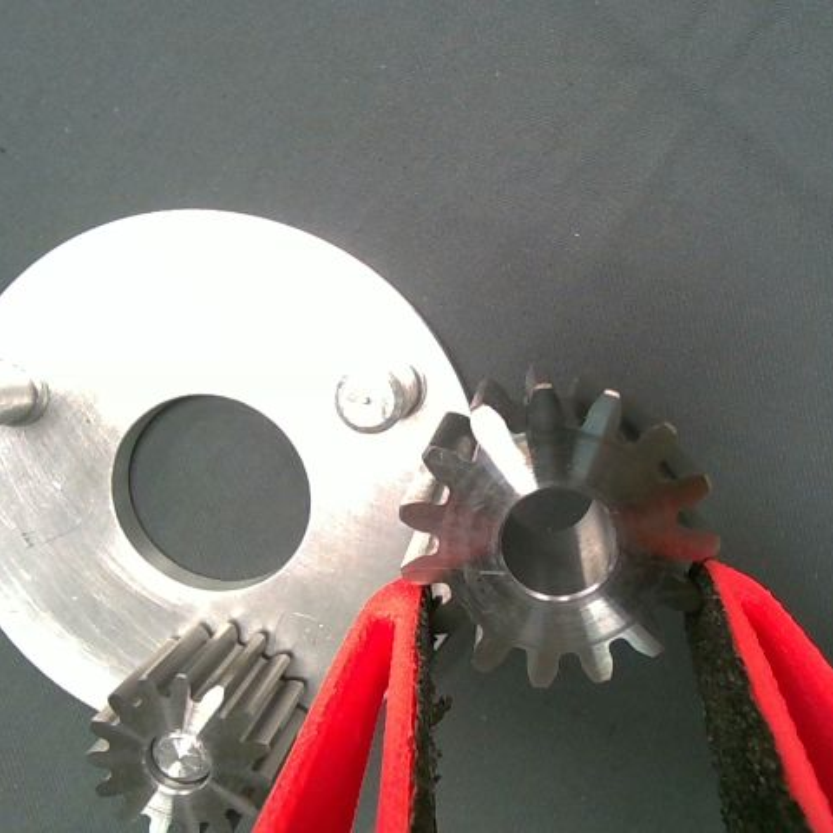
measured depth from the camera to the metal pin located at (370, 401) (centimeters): 13.6
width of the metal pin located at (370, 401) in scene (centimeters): 1.2
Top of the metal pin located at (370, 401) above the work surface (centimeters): 3.2
